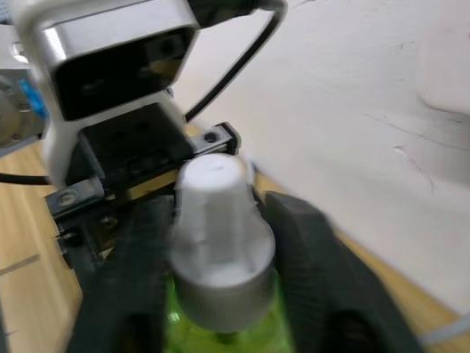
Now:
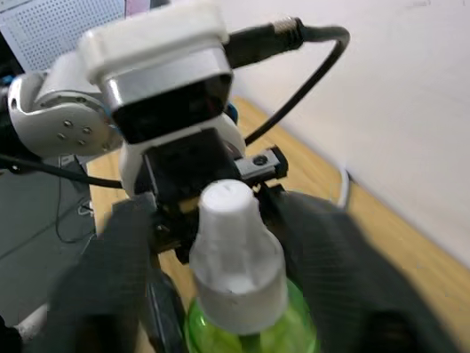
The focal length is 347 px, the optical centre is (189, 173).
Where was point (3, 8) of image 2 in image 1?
out of view
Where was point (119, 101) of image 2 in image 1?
moved
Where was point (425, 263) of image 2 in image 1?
hidden
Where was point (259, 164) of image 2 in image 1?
moved
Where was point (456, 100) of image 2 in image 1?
[349, 93]
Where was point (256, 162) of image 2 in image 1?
moved
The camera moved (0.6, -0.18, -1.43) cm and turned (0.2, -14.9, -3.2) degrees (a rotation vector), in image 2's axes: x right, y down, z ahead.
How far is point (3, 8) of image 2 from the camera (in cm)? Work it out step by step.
In image 1: out of view, so can't triangulate
Estimated depth ≈ 118.2 cm
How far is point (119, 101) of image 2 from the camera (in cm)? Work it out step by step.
In image 1: it moved, so can't triangulate
Estimated depth ≈ 10.7 cm
